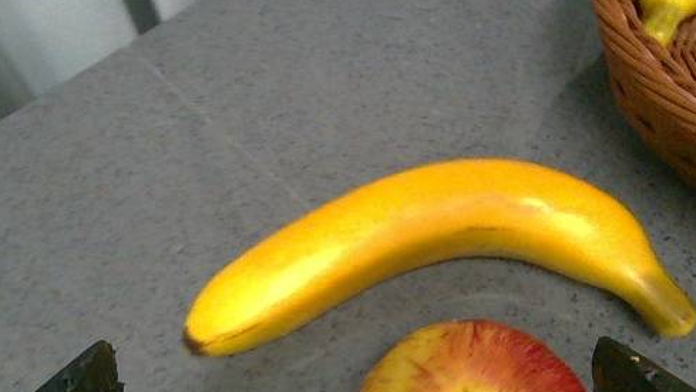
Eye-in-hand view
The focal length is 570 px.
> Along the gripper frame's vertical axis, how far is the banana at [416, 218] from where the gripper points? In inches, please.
1.5 down
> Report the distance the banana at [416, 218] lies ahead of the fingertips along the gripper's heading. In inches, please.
4.6
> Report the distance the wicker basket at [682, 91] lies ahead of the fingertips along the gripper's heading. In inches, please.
5.1
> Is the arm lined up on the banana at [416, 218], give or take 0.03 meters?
no
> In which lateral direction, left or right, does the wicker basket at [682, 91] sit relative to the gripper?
right
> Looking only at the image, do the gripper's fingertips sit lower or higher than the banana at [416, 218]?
lower
